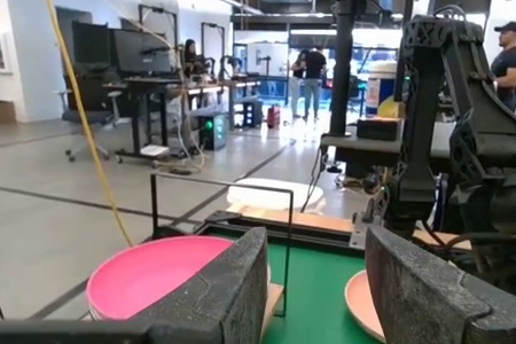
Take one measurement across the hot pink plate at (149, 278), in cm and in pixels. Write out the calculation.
Actual size ≈ 16.4 cm
Edges: (89, 305), (204, 236)
Size in the image = √((204 − 89)² + (305 − 236)²) = 134 px
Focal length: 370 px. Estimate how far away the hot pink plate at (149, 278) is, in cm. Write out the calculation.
Depth = focal length × actual size / size in the image = 370 × 16.4 / 134 = 45.3 cm
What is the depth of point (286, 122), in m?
5.475
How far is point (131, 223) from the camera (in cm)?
276.7
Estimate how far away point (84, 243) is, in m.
2.429
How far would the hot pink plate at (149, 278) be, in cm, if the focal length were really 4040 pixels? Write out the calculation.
Depth = focal length × actual size / size in the image = 4040 × 16.4 / 134 = 494.4 cm
